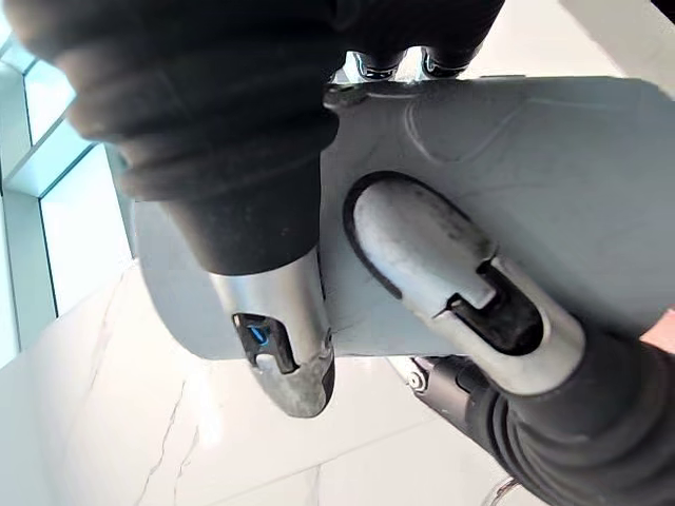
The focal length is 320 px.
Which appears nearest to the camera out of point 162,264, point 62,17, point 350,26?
point 62,17

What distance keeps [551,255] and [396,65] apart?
68 millimetres

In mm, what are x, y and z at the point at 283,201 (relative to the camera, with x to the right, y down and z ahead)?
(-9, -12, 60)

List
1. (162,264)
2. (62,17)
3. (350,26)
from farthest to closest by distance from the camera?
(162,264), (350,26), (62,17)

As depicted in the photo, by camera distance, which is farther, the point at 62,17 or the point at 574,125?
the point at 574,125

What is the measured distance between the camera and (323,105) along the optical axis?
61 mm

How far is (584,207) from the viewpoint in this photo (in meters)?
0.09

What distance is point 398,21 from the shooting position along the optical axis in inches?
2.66

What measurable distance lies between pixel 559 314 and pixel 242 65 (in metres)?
0.08

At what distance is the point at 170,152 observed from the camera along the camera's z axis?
0.05m

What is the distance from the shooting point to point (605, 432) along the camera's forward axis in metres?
0.07

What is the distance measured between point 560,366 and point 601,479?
0.111 ft

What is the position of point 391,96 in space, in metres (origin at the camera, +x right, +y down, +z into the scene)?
(0.016, -0.044, 0.085)

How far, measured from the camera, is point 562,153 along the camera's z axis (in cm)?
8.4

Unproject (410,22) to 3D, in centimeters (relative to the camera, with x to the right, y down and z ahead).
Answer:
(1.7, -5.2, 6.9)

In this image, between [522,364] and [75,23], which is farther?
[522,364]

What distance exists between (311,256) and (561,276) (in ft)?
0.24

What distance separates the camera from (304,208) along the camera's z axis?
6.3 cm

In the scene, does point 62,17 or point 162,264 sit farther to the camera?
point 162,264

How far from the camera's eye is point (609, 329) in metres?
0.09

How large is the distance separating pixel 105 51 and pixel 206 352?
0.246 ft

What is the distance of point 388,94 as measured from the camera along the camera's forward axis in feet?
0.28
